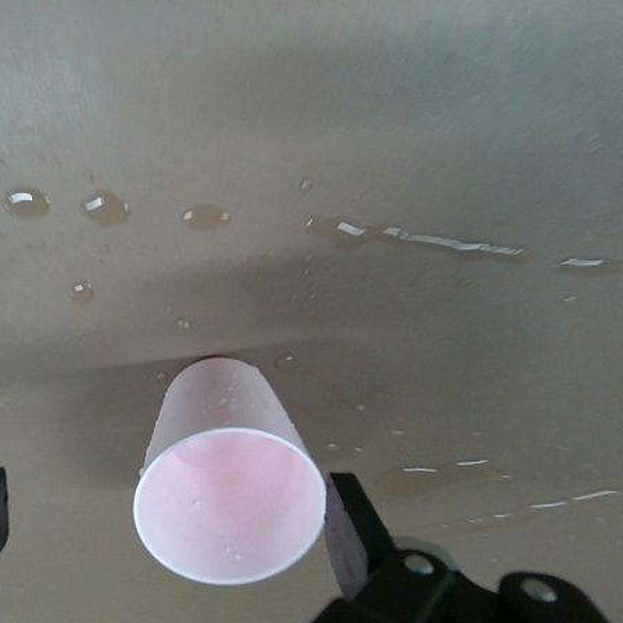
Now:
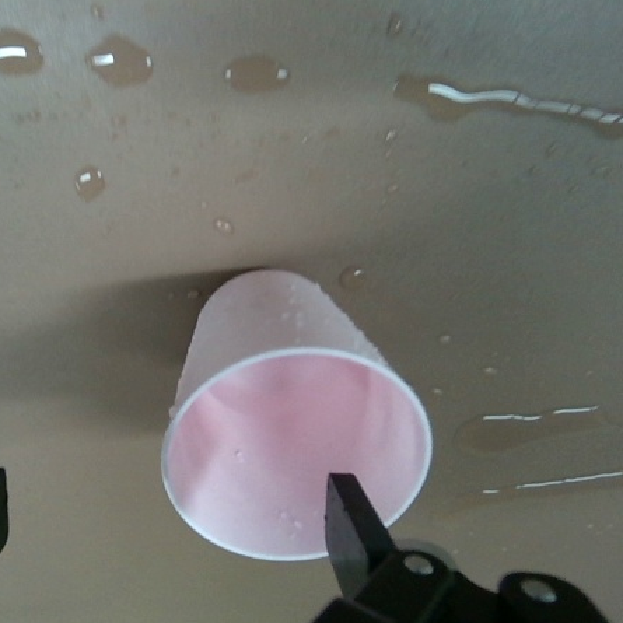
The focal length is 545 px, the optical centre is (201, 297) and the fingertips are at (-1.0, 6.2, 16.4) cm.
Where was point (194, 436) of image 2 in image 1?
[158, 488]
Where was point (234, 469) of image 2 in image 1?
[191, 513]
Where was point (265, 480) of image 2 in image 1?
[214, 523]
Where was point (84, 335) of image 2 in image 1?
[74, 406]
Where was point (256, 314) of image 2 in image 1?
[205, 398]
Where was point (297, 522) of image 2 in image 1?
[238, 555]
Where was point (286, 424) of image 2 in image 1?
[232, 480]
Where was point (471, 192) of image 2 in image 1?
[370, 298]
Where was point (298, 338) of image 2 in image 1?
[228, 420]
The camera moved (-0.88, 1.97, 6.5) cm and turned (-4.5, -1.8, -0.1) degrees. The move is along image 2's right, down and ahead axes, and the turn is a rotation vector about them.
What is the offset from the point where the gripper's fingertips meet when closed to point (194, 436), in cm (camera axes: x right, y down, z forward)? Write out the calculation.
Match in image 1: (158, 488)
Lens distortion: small, but the point shifts too little to triangulate reliably
Estimated depth ≈ 18.9 cm
Right of the camera = (x - centre x) · depth / focal length = (194 - 201) · 18.9 / 545 = -0.2 cm
Down from the camera = (y - centre y) · depth / focal length = (436 - 297) · 18.9 / 545 = 4.8 cm
From the fingertips = (right, down, depth) - fingertips = (-0.2, 4.8, 18.9) - (-1.0, 6.2, 16.4) = (0.8, -1.4, 2.5) cm
Between the fingers? no
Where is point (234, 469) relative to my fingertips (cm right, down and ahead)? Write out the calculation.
Match in image 1: (191, 513)
Lens distortion: small
Without the rotation = (191, 513) rotated by (4.5, 1.8, 0.1) degrees = (208, 465)
Parallax in x = 208 - 234 = -26 px
Pixels from centre = 208 - 201 = 7 px
Depth = (focal length · move right - pixels from centre · move ahead) / parallax = (545 · (-0.88) - 7 · 6.5) / (-26) = (-479.6 - 45.5) / (-26) = -525.1 / (-26) = 20.2 cm
Right of the camera = (x - centre x) · depth / focal length = (234 - 201) · 20.2 / 545 = 1.2 cm
Down from the camera = (y - centre y) · depth / focal length = (469 - 297) · 20.2 / 545 = 6.4 cm
From the fingertips = (right, down, depth) - fingertips = (1.2, 6.4, 20.2) - (-1.0, 6.2, 16.4) = (2.2, 0.2, 3.8) cm
Between the fingers? no
